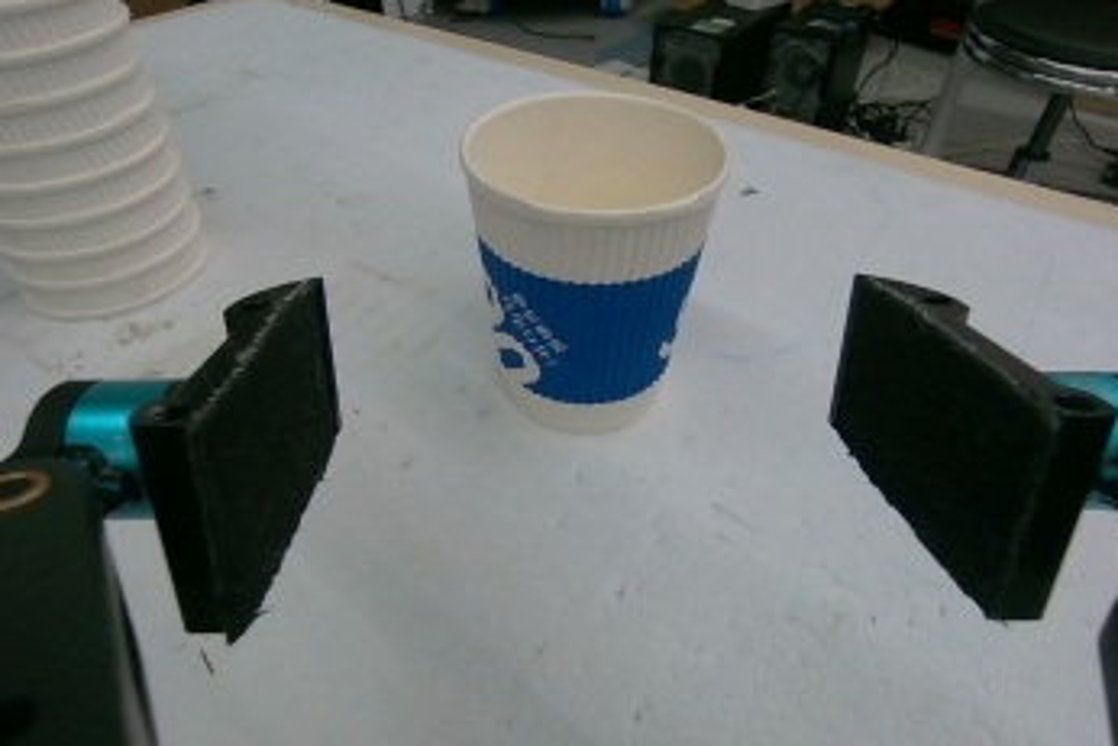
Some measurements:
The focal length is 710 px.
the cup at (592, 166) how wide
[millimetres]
I'd estimate 63 mm.

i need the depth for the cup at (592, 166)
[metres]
0.24 m, roughly.

